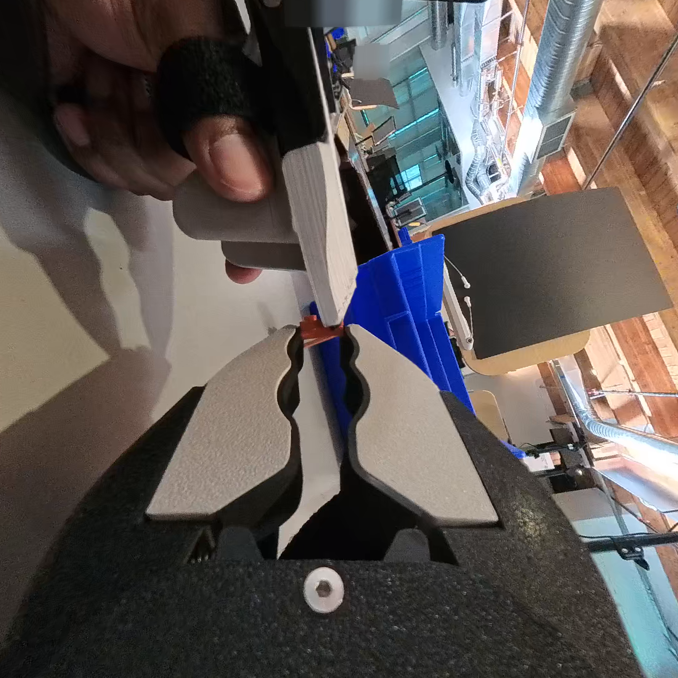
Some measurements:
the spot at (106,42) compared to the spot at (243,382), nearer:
the spot at (243,382)
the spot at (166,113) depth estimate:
0.107 m
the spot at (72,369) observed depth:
0.120 m
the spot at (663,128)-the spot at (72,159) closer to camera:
the spot at (72,159)
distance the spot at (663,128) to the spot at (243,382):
4.334 m
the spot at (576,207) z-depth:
0.742 m
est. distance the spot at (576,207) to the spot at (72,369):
0.901 m
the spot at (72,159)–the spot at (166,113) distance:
0.080 m
